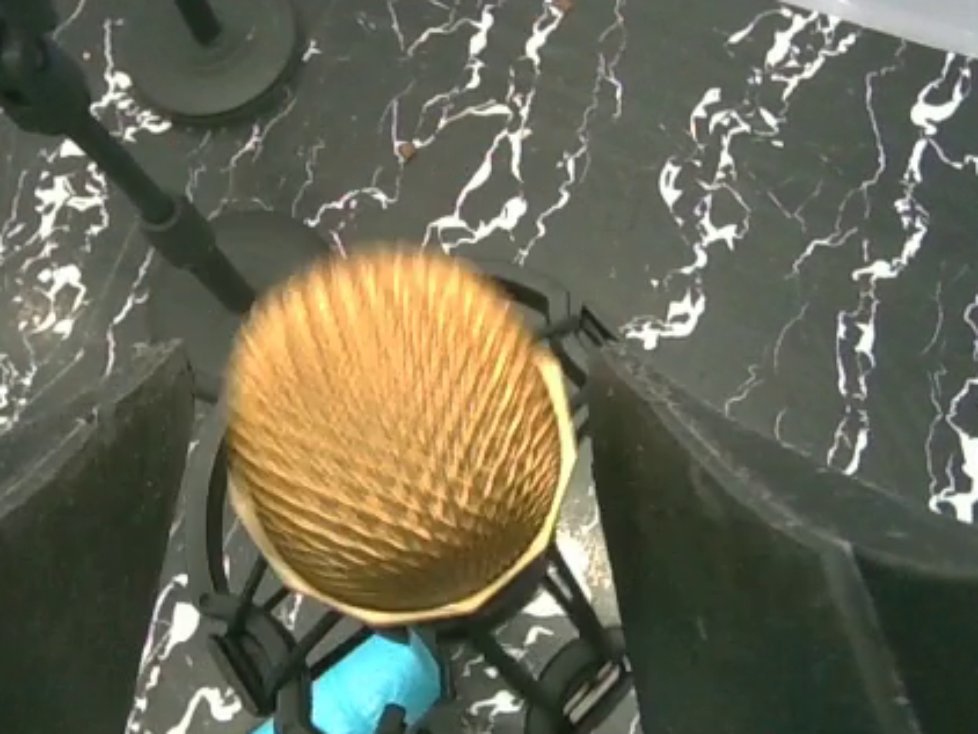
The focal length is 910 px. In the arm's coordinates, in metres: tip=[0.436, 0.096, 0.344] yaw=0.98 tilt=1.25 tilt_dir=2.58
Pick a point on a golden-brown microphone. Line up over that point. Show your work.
Golden-brown microphone: at (402, 434)
Spot straight below the gripper: (386, 366)
Error right in the picture ≈ 0.005 m
Error up in the picture ≈ -0.017 m
Picture right, in the arm's axes = (cos(yaw), sin(yaw)) = (cos(0.98), sin(0.98)) = (0.557, 0.830)
Picture up, in the arm's axes = (-sin(yaw), cos(yaw)) = (-0.830, 0.557)
Move = error right * picture right + error up * picture up = 0.005 * (0.557, 0.830) + (-0.017) * (-0.830, 0.557) = (0.017, -0.005) m
Goal = tip + move = (0.436, 0.096) + (0.017, -0.005) = (0.453, 0.091) m
Distance to move = sqrt(0.017^2 + (-0.005)^2) = 0.018 m
Already lined up (within 0.02 m)? 0.018 < 0.02, so yes
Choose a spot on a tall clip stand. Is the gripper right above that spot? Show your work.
Tall clip stand: at (221, 52)
Spot straight below the gripper: (386, 366)
Error right in the picture ≈ -0.132 m
Error up in the picture ≈ 0.270 m
Picture right, in the arm's axes = (cos(yaw), sin(yaw)) = (cos(0.98), sin(0.98)) = (0.557, 0.830)
Picture up, in the arm's axes = (-sin(yaw), cos(yaw)) = (-0.830, 0.557)
Move = error right * picture right + error up * picture up = -0.132 * (0.557, 0.830) + 0.270 * (-0.830, 0.557) = (-0.298, 0.041) m
Goal = tip + move = (0.436, 0.096) + (-0.298, 0.041) = (0.138, 0.137) m
Distance to move = sqrt((-0.298)^2 + 0.041^2) = 0.301 m
Lined up (within 0.02 m)? 0.301 >= 0.02, so no
